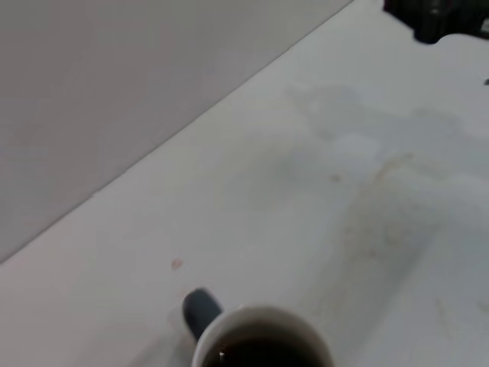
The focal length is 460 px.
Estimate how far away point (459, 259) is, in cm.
40.4
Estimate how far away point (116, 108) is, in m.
0.418
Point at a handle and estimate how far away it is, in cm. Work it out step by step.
Position in the image: (199, 310)
Opposite edges: (186, 325), (211, 295)
Size in the image = √((211 - 186)² + (325 - 295)²) = 39 px
True size ≈ 2.9 cm
Distance = focal length · true size / size in the image = 460 · 2.9 / 39 = 34.2 cm
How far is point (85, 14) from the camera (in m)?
0.346
